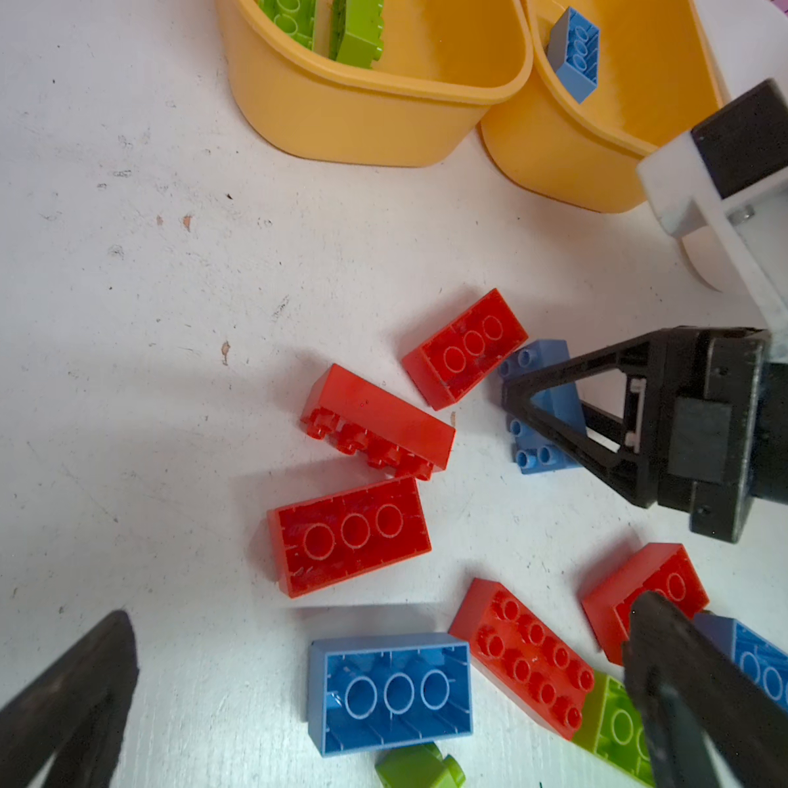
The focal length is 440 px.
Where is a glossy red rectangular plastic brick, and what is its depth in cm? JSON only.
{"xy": [546, 677], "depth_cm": 19.8}
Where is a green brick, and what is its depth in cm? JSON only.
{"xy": [414, 762], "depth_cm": 17.2}
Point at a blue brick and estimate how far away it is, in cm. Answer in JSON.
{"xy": [388, 687], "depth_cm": 17.8}
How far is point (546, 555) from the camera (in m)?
0.24
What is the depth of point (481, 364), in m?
0.23
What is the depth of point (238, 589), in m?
0.18
